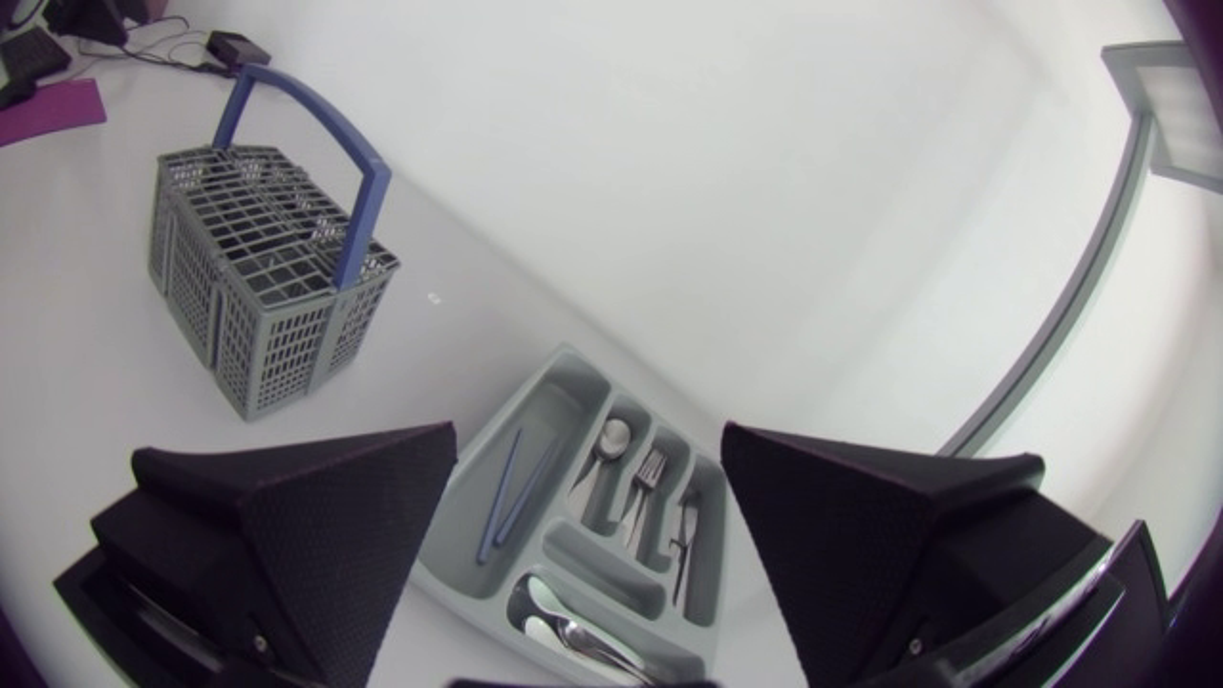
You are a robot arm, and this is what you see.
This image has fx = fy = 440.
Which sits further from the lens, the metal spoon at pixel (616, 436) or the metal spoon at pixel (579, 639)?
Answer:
metal spoon at pixel (616, 436)
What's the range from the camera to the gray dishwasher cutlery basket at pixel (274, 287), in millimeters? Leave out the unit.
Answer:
219
